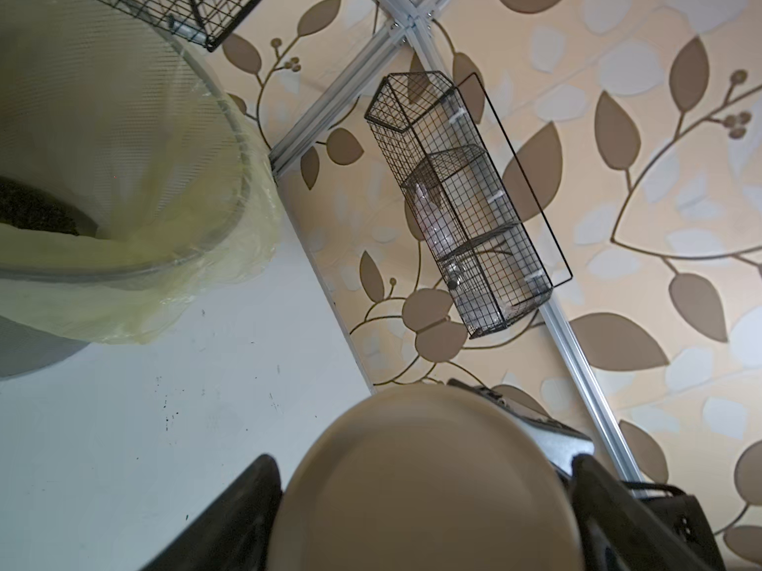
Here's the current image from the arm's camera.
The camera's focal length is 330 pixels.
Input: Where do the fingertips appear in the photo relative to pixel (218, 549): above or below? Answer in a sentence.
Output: In the photo, the fingertips are above pixel (218, 549).
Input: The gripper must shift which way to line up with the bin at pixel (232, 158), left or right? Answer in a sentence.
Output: Horizontally, the bin at pixel (232, 158) is offset from the gripper to the left.
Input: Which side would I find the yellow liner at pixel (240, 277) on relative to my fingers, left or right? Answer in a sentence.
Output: The lateral correction needed for the yellow liner at pixel (240, 277) is to the left.
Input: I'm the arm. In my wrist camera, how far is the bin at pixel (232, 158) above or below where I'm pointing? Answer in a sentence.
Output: In the tool frame, the bin at pixel (232, 158)'s up/down displacement from the approach line is 48mm up.
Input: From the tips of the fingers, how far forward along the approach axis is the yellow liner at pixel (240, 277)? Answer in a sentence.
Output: The forward offset of the yellow liner at pixel (240, 277) from the gripper's fingertips along the gripper's axis is 206mm.
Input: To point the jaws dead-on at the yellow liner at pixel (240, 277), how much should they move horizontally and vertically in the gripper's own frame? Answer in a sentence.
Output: To line the gripper up with the yellow liner at pixel (240, 277) in its own frame, it should move 166mm left and 40mm down.
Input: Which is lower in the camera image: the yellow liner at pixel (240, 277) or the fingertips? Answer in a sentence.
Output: The fingertips are lower in the camera image.
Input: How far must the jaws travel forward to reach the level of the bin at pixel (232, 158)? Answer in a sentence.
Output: For the fingertips to be even with the bin at pixel (232, 158), the arm must advance 264mm.
